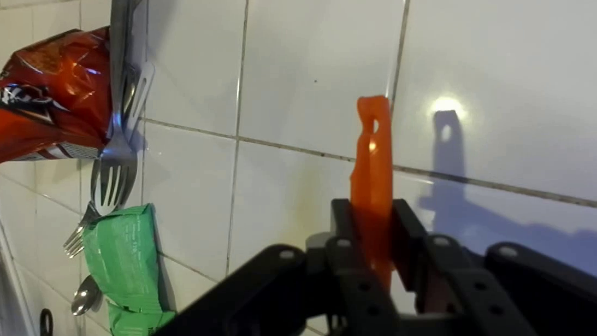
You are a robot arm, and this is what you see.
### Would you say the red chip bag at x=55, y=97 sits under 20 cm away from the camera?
no

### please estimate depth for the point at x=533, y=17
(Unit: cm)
17.2 cm

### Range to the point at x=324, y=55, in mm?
235 mm

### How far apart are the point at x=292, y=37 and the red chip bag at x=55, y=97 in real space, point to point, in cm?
21.0 cm

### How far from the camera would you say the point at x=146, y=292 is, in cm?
33.7 cm

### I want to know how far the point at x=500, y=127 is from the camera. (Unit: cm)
18.3 cm

